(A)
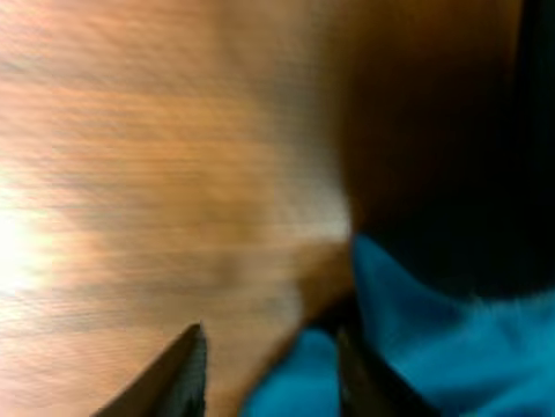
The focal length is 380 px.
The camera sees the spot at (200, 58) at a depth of 7.9 centimetres.
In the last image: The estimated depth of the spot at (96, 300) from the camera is 10.0 centimetres.
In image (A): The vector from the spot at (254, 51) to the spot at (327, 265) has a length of 6.7 centimetres.
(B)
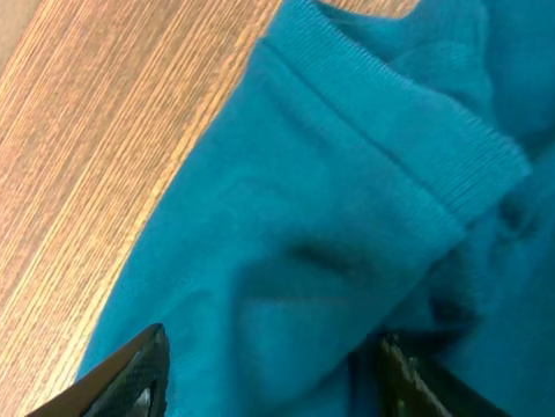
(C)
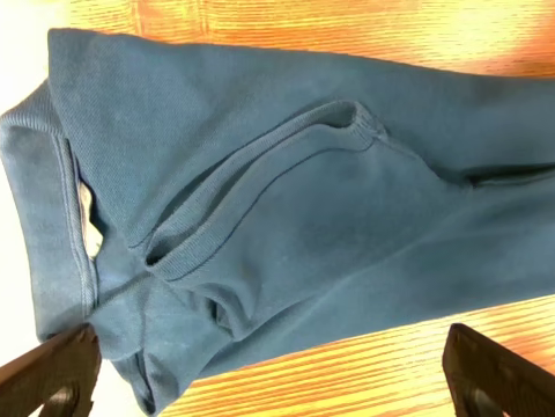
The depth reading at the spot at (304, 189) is 24.4 centimetres.
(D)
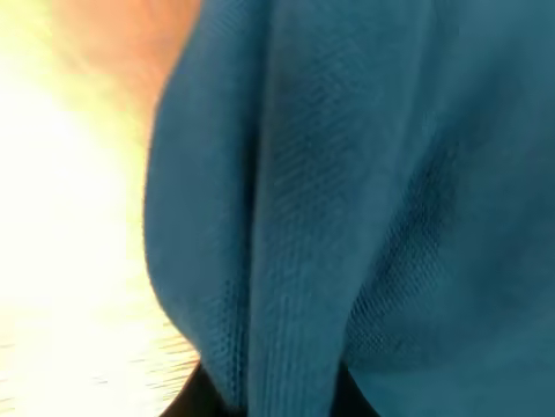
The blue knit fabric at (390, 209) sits 13.0 centimetres from the camera.
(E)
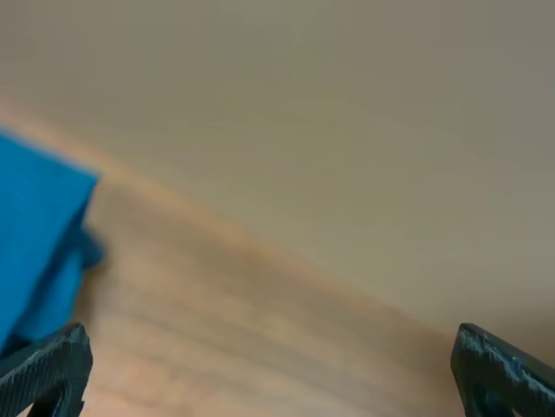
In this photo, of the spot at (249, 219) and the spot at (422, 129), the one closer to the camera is the spot at (422, 129).
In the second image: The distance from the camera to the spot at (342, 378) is 9.4 centimetres.
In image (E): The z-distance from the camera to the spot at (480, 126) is 49.2 centimetres.
